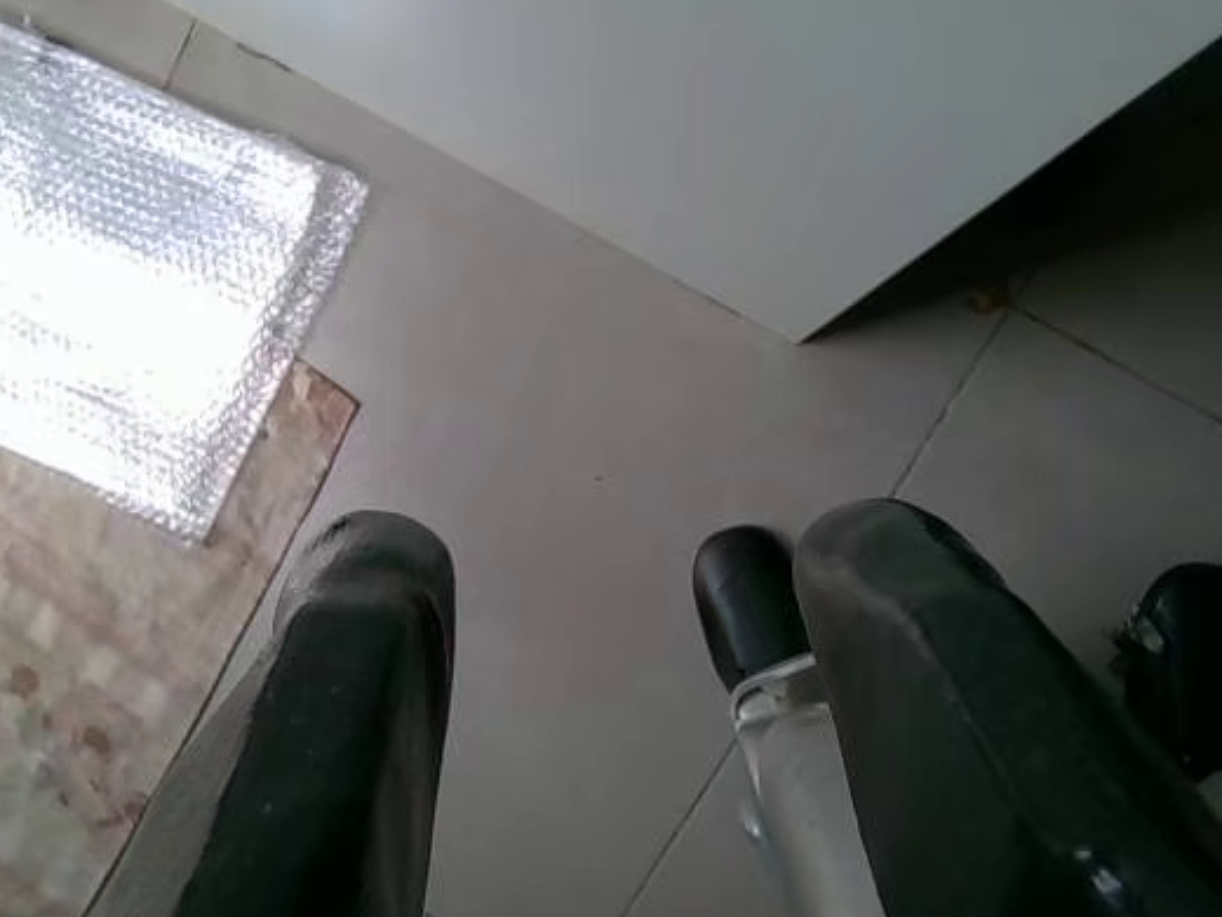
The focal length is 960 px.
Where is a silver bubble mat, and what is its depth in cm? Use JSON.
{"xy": [90, 302], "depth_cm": 70.0}
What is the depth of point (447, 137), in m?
0.594
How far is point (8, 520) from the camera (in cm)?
73.5
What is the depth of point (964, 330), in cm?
63.0
